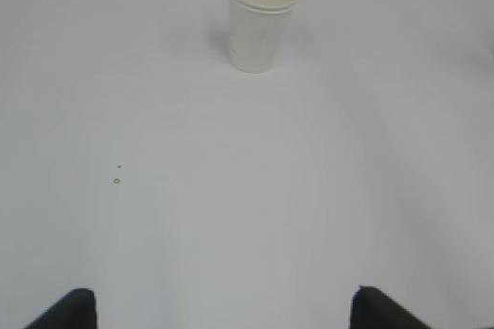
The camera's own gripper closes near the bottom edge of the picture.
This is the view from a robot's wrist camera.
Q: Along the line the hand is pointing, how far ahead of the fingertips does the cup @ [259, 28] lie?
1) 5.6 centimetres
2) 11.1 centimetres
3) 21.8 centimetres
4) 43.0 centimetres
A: 4
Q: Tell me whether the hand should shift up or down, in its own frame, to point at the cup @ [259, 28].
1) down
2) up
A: 2
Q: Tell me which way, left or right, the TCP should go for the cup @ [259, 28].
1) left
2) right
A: 2
